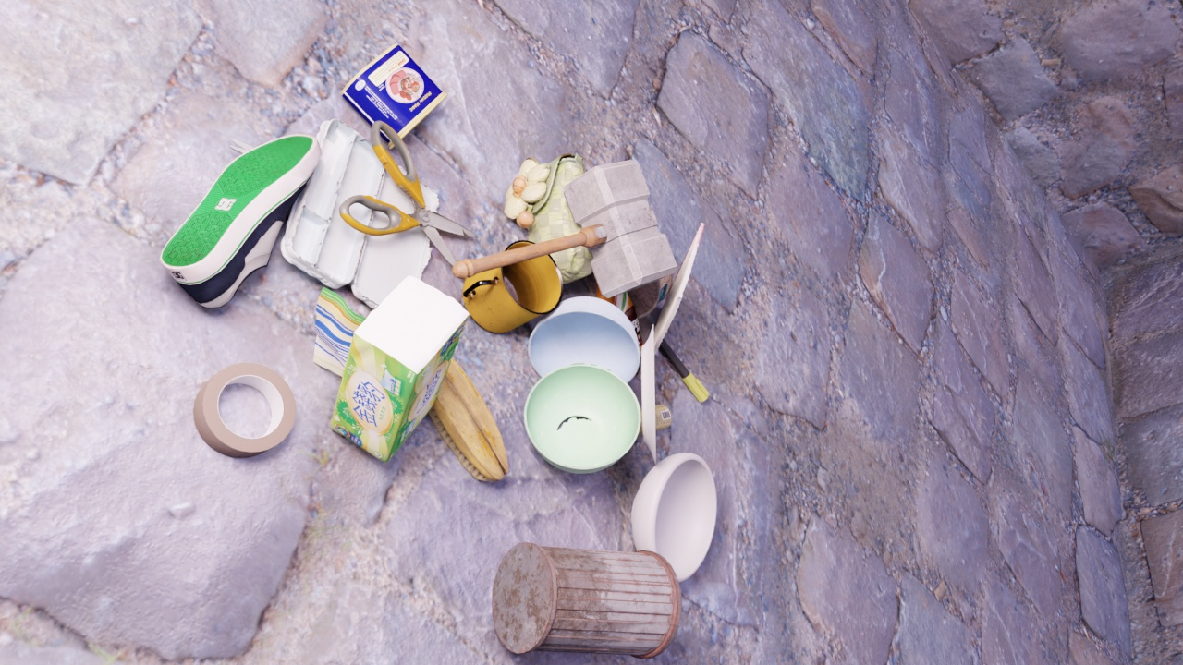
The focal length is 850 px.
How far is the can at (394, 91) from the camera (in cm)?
111.1
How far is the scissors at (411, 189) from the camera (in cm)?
106.7
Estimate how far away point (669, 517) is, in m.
1.145
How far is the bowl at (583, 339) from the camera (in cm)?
115.2
